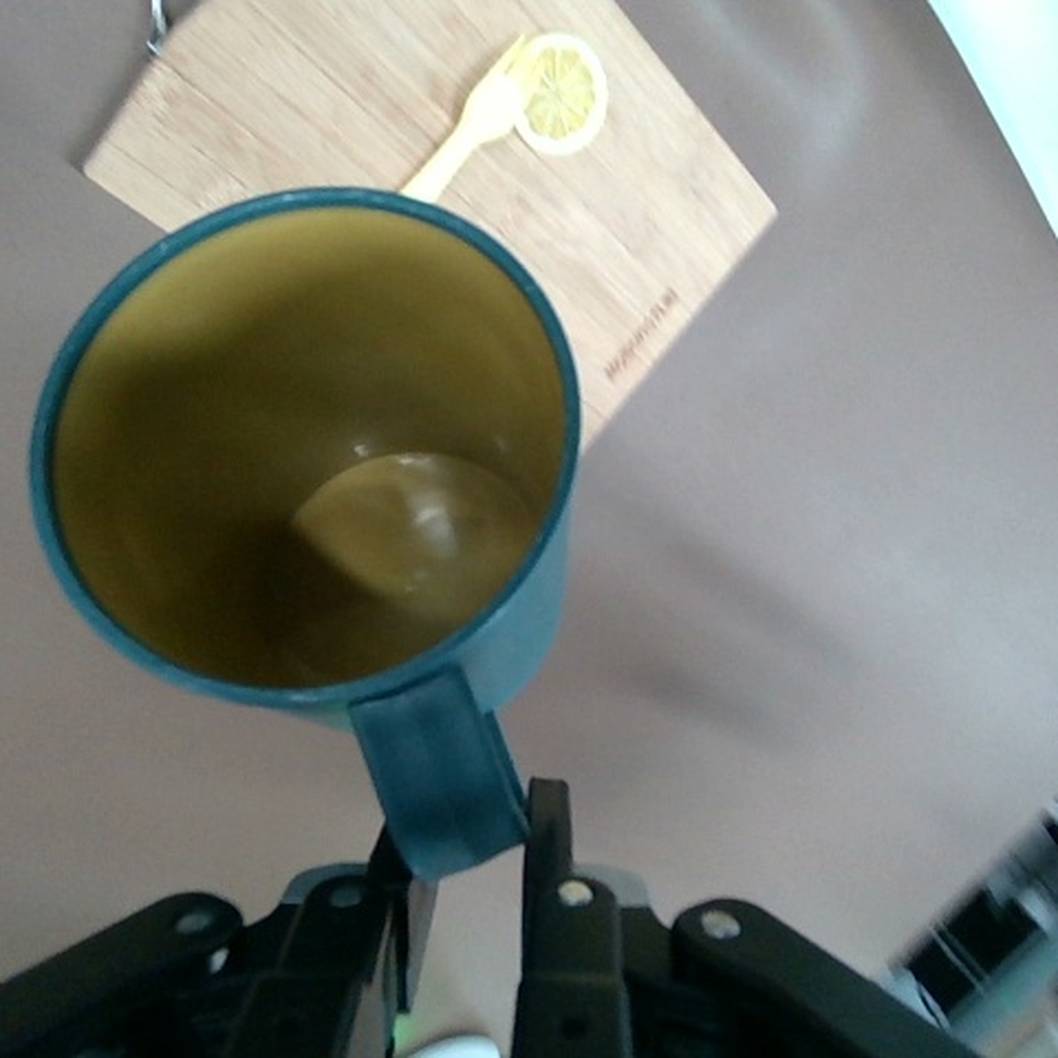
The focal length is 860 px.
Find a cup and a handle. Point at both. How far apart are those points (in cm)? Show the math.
Cup: pixel (309, 428), depth: about 19.0 cm
Handle: pixel (446, 781), depth: about 12.0 cm
Difference across the image: about 6.9 cm
Depth difference = 19.0 - 12.0 = 7.0 cm
Total distance = sqrt(difference across the image^2 + depth difference^2) = sqrt(6.9^2 + 7.0^2) = 9.8 cm
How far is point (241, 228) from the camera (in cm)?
13.3
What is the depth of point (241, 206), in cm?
13.1
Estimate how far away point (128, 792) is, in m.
0.599
